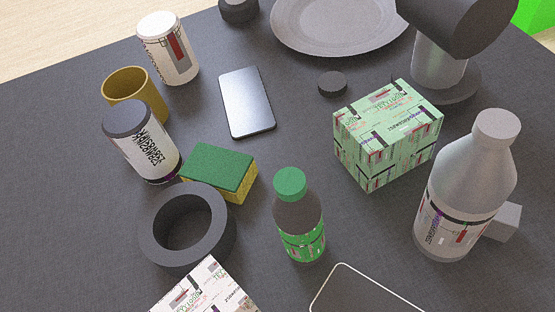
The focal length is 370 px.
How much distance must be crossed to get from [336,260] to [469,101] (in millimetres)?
299

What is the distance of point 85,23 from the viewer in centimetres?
223.0

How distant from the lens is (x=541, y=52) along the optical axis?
58.7cm

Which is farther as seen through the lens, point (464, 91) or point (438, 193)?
point (464, 91)

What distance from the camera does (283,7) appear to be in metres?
0.74

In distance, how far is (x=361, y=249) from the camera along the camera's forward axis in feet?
1.48

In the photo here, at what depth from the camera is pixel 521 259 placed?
41.7 centimetres

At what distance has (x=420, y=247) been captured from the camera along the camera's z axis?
436 mm

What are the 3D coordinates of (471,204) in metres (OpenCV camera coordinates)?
(0.165, 0.041, 0.315)

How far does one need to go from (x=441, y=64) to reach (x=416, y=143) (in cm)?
12.5

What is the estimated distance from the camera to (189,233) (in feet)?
1.65

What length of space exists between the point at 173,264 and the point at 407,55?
456mm

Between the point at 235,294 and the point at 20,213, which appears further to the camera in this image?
the point at 20,213

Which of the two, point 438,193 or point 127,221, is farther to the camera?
point 127,221

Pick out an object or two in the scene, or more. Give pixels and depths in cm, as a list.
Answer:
- can (142,140): 47.5 cm
- box (386,134): 43.3 cm

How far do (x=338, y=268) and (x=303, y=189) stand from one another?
6.03 inches

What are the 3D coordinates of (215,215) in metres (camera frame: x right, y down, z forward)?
(-0.076, 0.073, 0.456)

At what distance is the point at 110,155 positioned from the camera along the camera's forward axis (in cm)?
60.5
